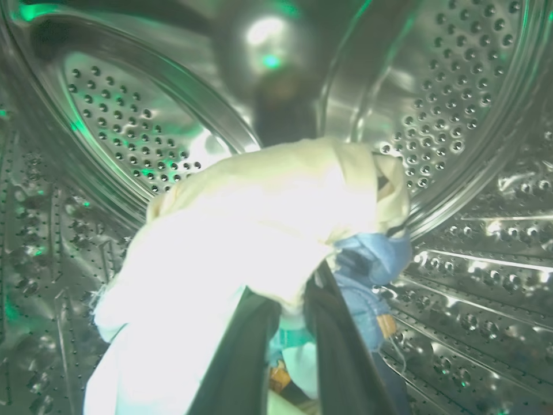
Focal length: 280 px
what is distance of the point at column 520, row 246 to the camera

8.7 inches.

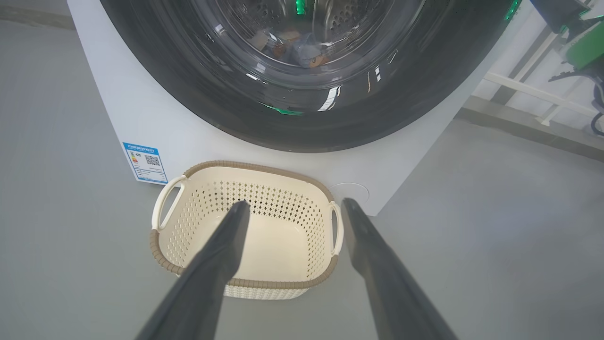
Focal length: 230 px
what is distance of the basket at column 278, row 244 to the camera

19.2 inches.

